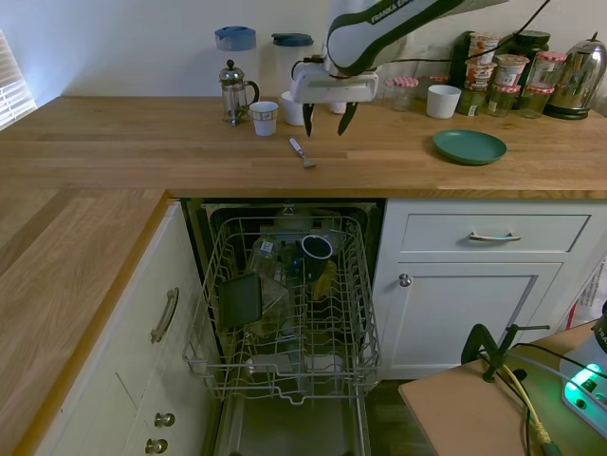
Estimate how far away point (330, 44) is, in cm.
64.7
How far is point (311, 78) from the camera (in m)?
0.80
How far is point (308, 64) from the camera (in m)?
0.79
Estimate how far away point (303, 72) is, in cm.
78.5
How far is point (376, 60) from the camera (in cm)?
65.1
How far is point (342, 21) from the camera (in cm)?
62.2
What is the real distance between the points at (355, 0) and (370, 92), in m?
0.22
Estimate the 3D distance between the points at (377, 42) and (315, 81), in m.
0.23
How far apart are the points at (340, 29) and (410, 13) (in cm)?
12.2
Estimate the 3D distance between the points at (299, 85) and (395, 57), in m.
0.21
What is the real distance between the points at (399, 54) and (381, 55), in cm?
6.5
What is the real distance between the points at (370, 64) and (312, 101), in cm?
21.6
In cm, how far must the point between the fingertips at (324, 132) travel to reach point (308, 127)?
5.6
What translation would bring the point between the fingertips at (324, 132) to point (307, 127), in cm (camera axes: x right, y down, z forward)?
-4.3, -0.2, -3.8
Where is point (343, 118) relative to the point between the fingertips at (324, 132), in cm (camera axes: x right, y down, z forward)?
4.5, -2.9, -2.2
